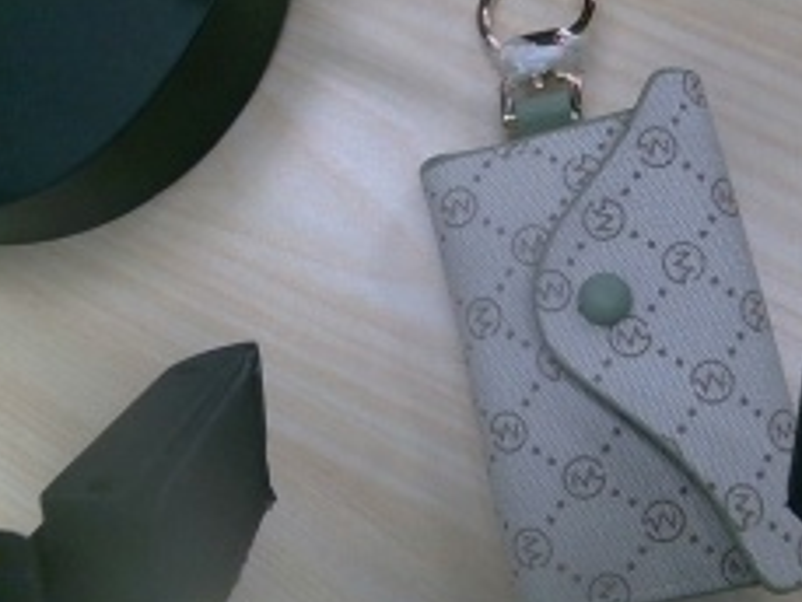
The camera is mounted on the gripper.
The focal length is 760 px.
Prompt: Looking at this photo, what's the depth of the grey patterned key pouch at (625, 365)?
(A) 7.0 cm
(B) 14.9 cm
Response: (B)

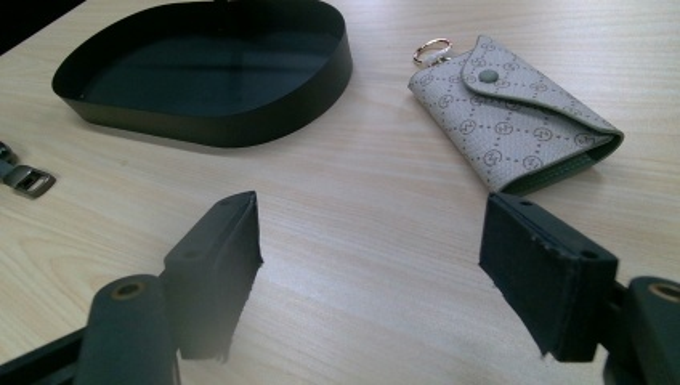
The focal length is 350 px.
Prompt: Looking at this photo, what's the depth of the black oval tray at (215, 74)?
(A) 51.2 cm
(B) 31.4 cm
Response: (B)

